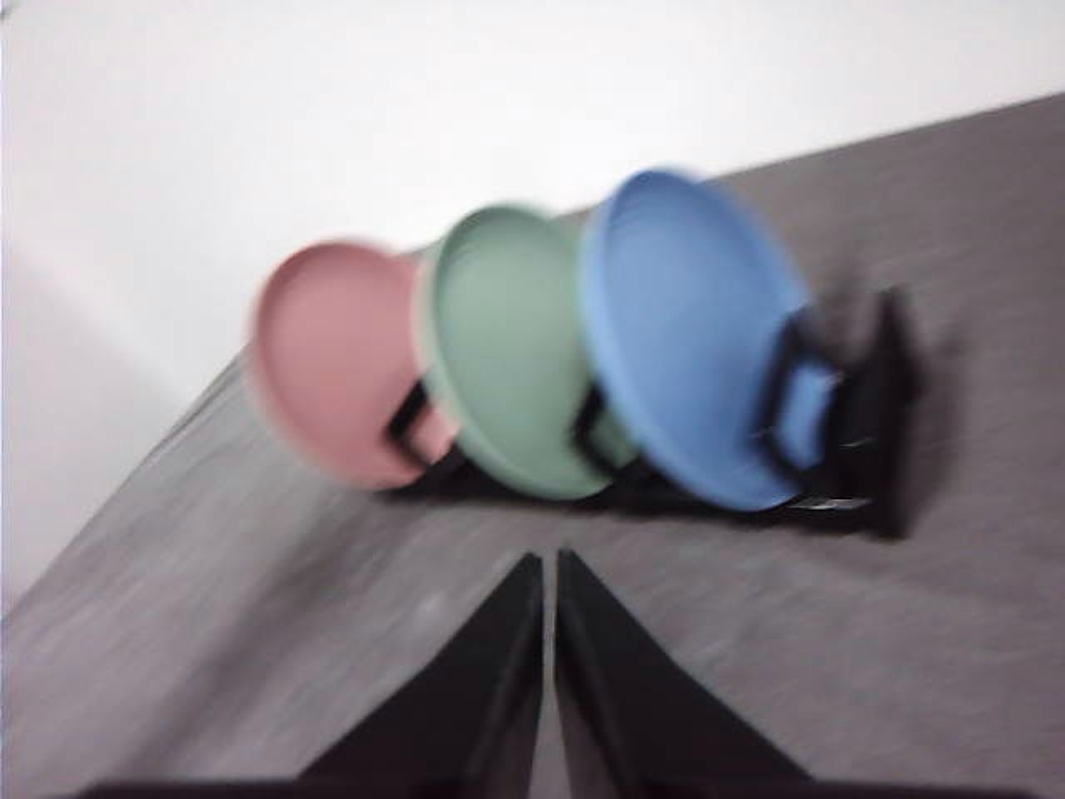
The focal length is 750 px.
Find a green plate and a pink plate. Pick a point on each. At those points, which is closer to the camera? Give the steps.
Green plate: pixel (496, 315), depth ≈ 47.8 cm
Pink plate: pixel (335, 367), depth ≈ 58.3 cm
Comparison: 47.8 < 58.3
Answer: green plate
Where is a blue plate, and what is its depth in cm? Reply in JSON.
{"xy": [689, 290], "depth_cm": 44.5}
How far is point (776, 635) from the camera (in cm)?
39.0
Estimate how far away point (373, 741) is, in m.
0.07
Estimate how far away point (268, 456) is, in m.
0.78
